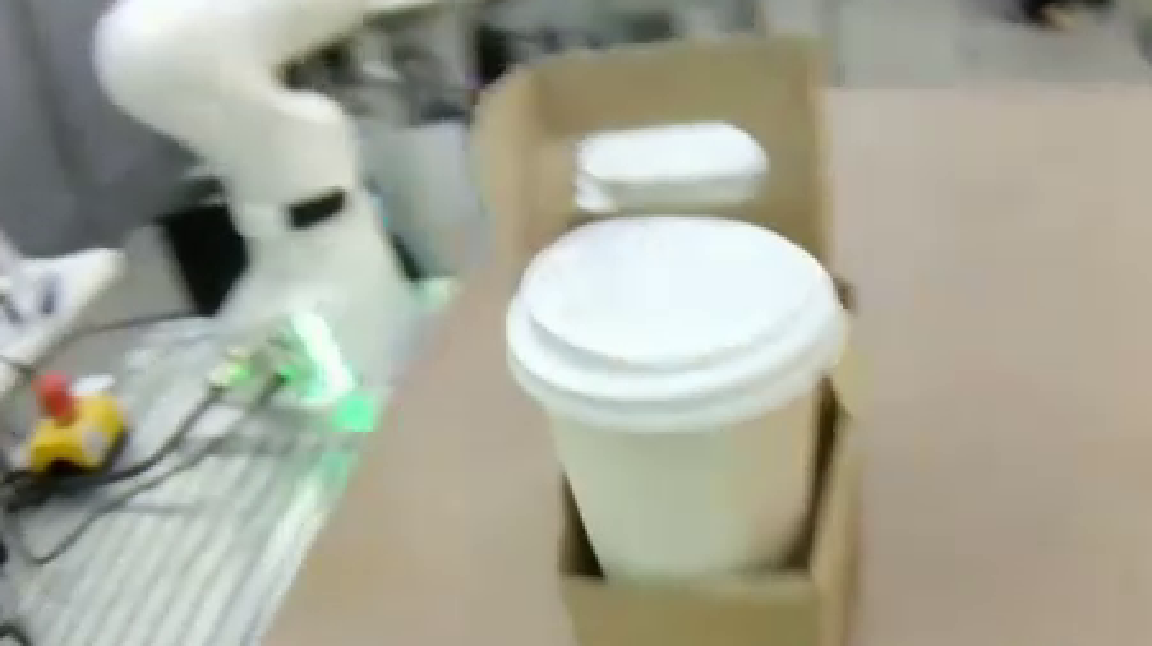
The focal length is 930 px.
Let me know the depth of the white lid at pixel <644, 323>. 23.3 cm
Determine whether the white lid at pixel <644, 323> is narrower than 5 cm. nope
